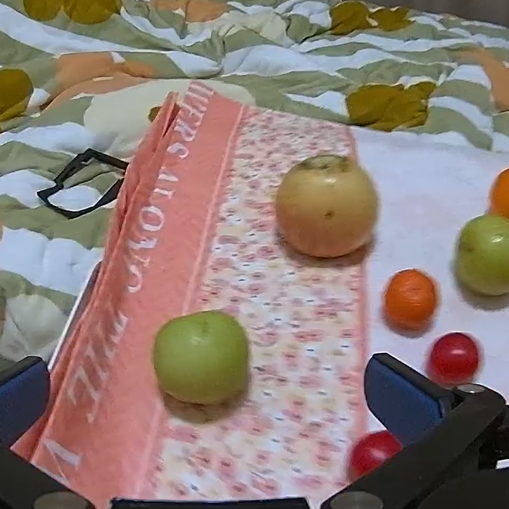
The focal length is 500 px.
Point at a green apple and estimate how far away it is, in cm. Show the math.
Location: (202, 358)
Edge pixels: (153, 357), (248, 357)
Apparent size = 248 - 153 = 95 px
True size ~ 5.0 cm
Depth = focal length * true size / apparent size = 500 * 5.0 / 95 = 26.3 cm
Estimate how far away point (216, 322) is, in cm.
26.0
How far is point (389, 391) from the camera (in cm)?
12.3
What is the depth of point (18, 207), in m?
0.70
